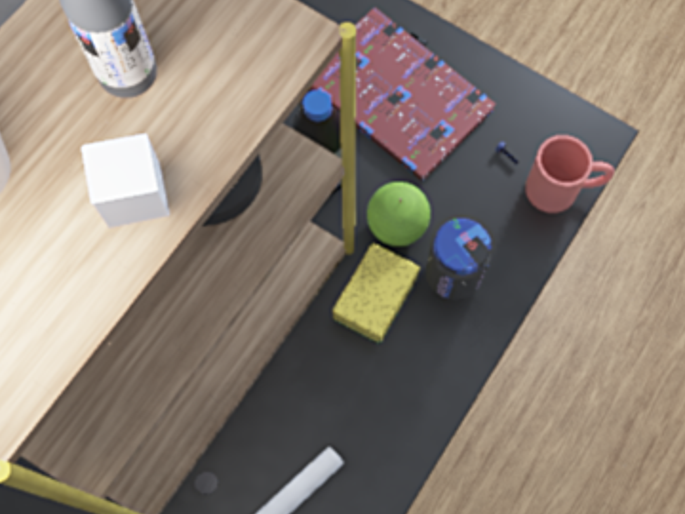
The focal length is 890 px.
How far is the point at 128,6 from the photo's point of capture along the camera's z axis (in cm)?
59.5

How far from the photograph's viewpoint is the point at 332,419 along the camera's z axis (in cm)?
103.1

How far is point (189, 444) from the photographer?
101.0cm

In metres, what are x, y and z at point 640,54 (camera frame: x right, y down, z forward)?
(0.769, -0.525, 2.264)

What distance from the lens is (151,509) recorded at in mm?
985

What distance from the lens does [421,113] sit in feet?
3.812

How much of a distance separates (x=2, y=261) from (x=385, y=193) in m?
0.528

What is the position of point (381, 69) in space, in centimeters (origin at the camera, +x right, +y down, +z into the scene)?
(5.2, -24.7, 118.6)

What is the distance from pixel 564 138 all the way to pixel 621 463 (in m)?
1.065

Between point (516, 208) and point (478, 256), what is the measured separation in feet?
0.522

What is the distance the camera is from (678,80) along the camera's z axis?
223.5 centimetres

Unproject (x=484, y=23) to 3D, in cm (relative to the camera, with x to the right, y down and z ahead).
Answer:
(36.5, -60.0, 229.6)

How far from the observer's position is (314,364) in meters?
1.056

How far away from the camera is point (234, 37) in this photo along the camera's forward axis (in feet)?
2.252

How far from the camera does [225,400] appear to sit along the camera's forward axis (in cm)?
102.8
